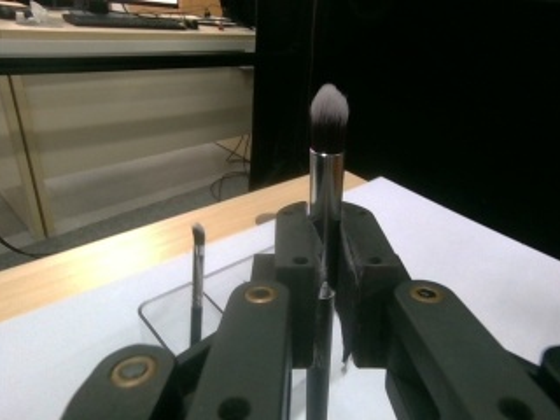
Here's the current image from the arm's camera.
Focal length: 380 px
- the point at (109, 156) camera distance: 1476 millimetres
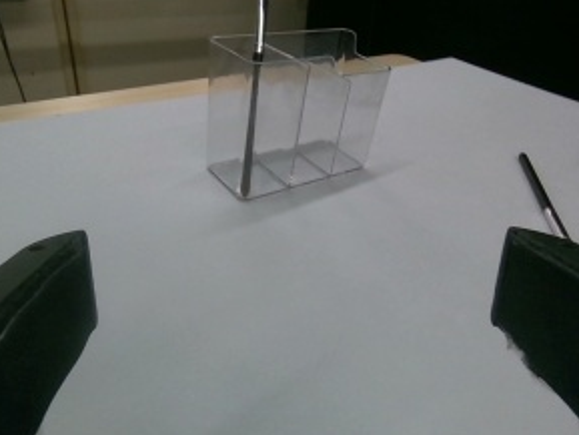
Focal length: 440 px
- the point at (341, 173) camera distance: 367 millimetres
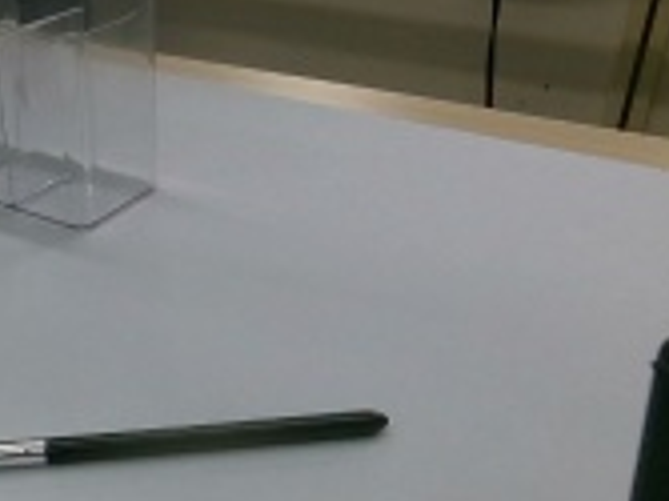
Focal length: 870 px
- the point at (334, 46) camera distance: 1658 millimetres
